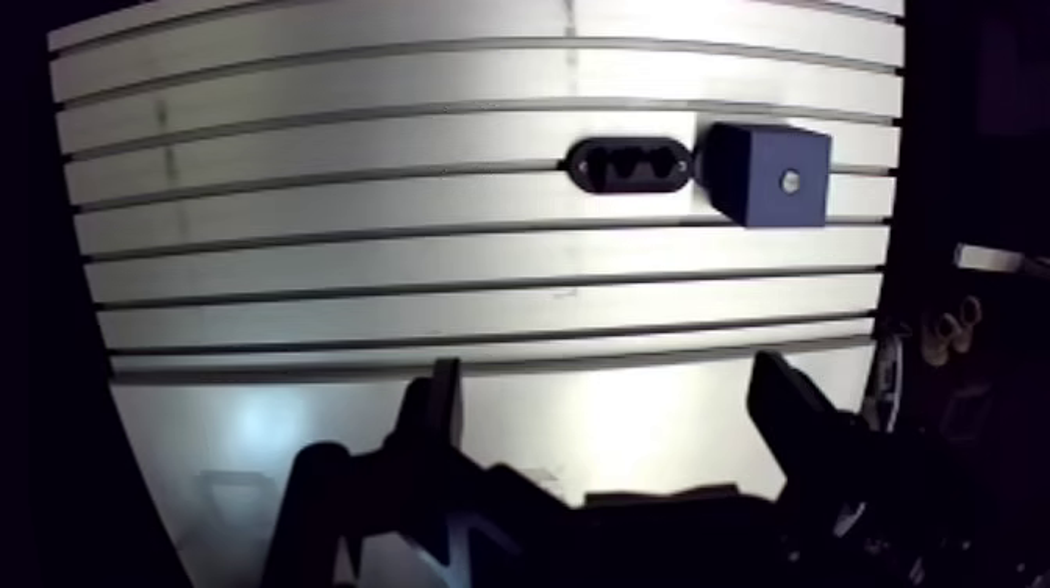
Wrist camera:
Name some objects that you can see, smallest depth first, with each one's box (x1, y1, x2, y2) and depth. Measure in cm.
1. blue box: [694, 124, 831, 227], 41.2 cm
2. black oval plastic part: [564, 138, 691, 194], 46.0 cm

